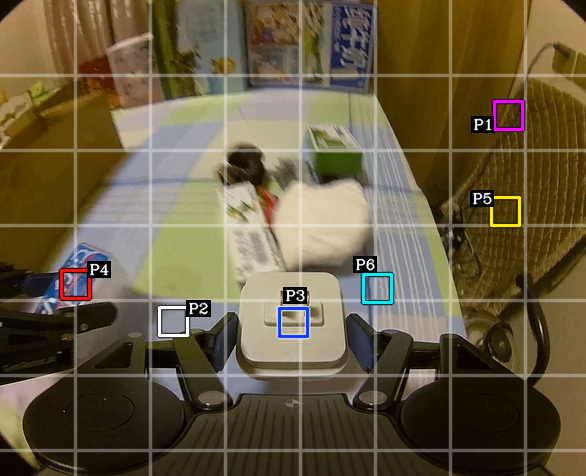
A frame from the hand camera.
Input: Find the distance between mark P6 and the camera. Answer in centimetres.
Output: Approx. 24.0 cm
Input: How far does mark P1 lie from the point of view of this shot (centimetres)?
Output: Approx. 49.8 cm
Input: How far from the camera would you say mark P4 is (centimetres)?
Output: Approx. 15.7 cm
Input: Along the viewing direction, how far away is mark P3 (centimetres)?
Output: Approx. 12.1 cm
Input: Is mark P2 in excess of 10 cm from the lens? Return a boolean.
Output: True
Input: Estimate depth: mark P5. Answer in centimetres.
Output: Approx. 56.2 cm
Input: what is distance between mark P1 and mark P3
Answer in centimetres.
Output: Approx. 80.8 cm
